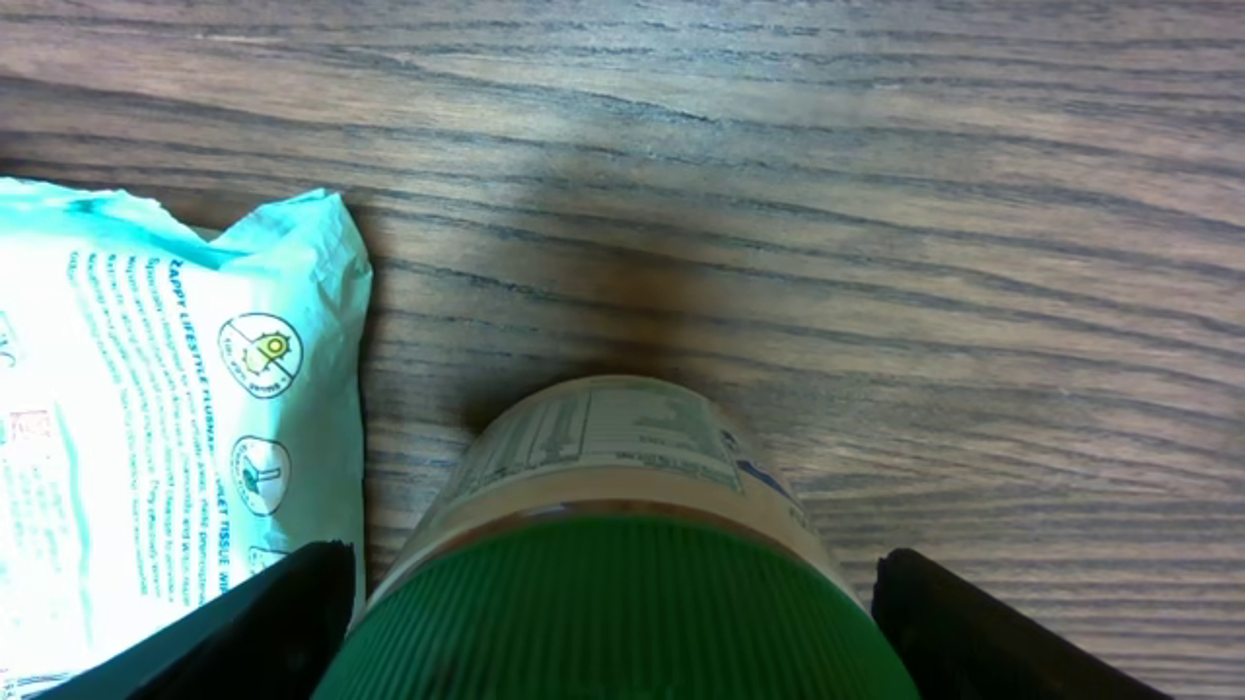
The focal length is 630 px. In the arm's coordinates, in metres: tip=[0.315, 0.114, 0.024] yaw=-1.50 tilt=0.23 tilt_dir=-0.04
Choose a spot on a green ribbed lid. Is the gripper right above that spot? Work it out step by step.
Green ribbed lid: pixel (623, 603)
Spot straight below the gripper: (612, 490)
Error right in the image ≈ 0.000 m
Error up in the image ≈ 0.017 m, ignoring height (the point only appears below the landing spot because of the viewpoint)
Image right, in the arm's axes = (cos(yaw), sin(yaw)) = (cos(-1.50), sin(-1.50)) = (0.071, -0.997)
Image up, in the arm's axes = (-sin(yaw), cos(yaw)) = (0.997, 0.071)
Move = error right * image right + error up * image up = 0.000 * (0.071, -0.997) + 0.017 * (0.997, 0.071) = (0.017, 0.001) m
Target = tip + move = (0.315, 0.114) + (0.017, 0.001) = (0.332, 0.115) m
Distance to move = sqrt(0.017^2 + 0.001^2) = 0.017 m
Lined up (within 0.02 m)? 0.017 < 0.02, so yes
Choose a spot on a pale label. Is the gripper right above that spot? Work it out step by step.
Pale label: pixel (605, 438)
Spot straight below the gripper: (612, 490)
Error right in the image ≈ -0.001 m
Error up in the image ≈ 0.023 m
Image right, in the arm's axes = (cos(yaw), sin(yaw)) = (cos(-1.50), sin(-1.50)) = (0.071, -0.997)
Image up, in the arm's axes = (-sin(yaw), cos(yaw)) = (0.997, 0.071)
Move = error right * image right + error up * image up = -0.001 * (0.071, -0.997) + 0.023 * (0.997, 0.071) = (0.023, 0.003) m
Target = tip + move = (0.315, 0.114) + (0.023, 0.003) = (0.338, 0.117) m
Distance to move = sqrt(0.023^2 + 0.003^2) = 0.023 m
Lined up (within 0.02 m)? 0.023 >= 0.02, so no
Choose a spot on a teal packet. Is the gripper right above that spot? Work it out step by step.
Teal packet: pixel (158, 389)
Spot straight below the gripper: (612, 490)
Error right in the image ≈ -0.071 m
Error up in the image ≈ 0.027 m
Image right, in the arm's axes = (cos(yaw), sin(yaw)) = (cos(-1.50), sin(-1.50)) = (0.071, -0.997)
Image up, in the arm's axes = (-sin(yaw), cos(yaw)) = (0.997, 0.071)
Move = error right * image right + error up * image up = -0.071 * (0.071, -0.997) + 0.027 * (0.997, 0.071) = (0.022, 0.073) m
Target = tip + move = (0.315, 0.114) + (0.022, 0.073) = (0.337, 0.187) m
Distance to move = sqrt(0.022^2 + 0.073^2) = 0.076 m
Lined up (within 0.02 m)? 0.076 >= 0.02, so no
